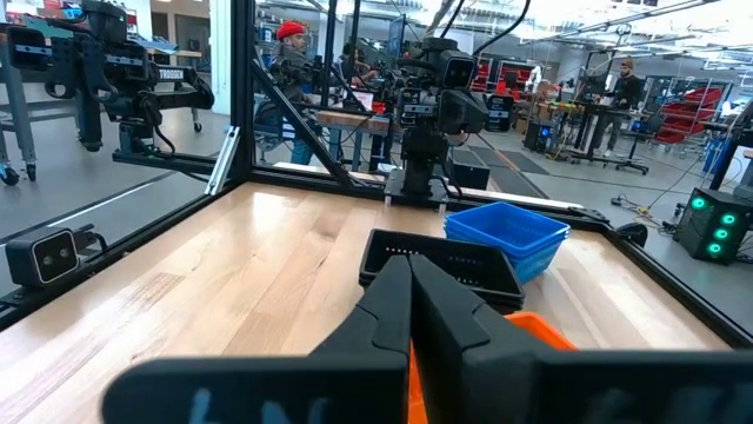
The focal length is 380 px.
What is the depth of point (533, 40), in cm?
471.0
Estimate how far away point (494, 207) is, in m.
0.59
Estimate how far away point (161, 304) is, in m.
0.39
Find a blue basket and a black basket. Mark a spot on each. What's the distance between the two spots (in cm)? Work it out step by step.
Blue basket: at (498, 224), depth ≈ 60.1 cm
Black basket: at (474, 263), depth ≈ 46.2 cm
Offset in the image plane ≈ 8.5 cm
Depth offset = 60.1 - 46.2 = 13.9 cm
Distance = √(offset in the image plane² + depth offset²) = √(8.5² + 13.9²) = 16.3 cm
